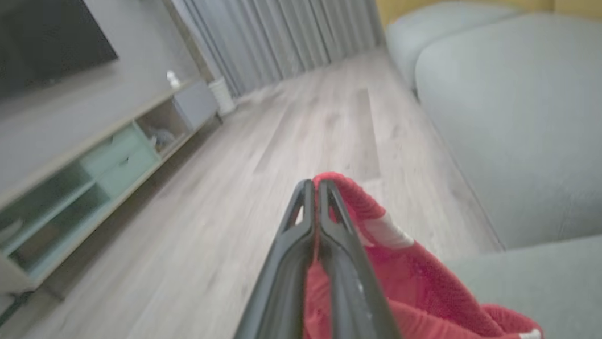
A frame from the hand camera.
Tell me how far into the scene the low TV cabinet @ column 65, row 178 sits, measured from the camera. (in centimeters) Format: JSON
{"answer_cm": 158.9}

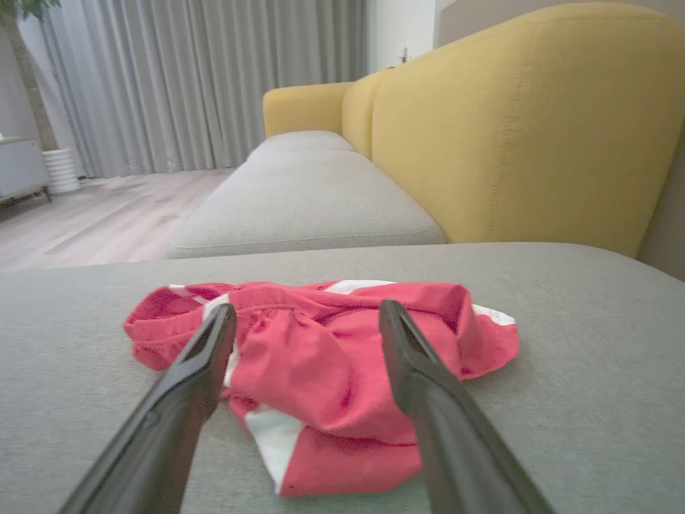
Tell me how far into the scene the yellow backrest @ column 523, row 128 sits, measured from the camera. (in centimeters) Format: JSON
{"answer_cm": 56.8}

